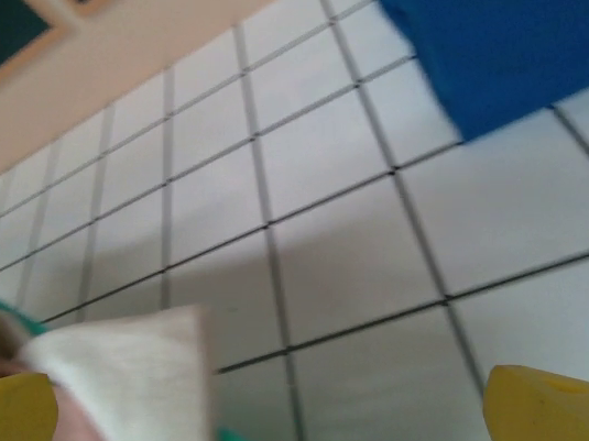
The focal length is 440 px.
> In image terms, is the folded blue t-shirt near <501, 31> left of the end effector?
Nope.
> In the wrist cam, what up/down offset separates the end effector's pointing axis from the folded blue t-shirt near <501, 31>? Answer in a sentence.
To line the gripper up with the folded blue t-shirt near <501, 31> in its own frame, it must move 2.6 inches up.
> How far ahead of the fingertips, along the gripper's axis, is the folded blue t-shirt near <501, 31>? Answer in a sentence.
Moving straight along its axis, the tool tip reaches the level of the folded blue t-shirt near <501, 31> after 9.4 inches.
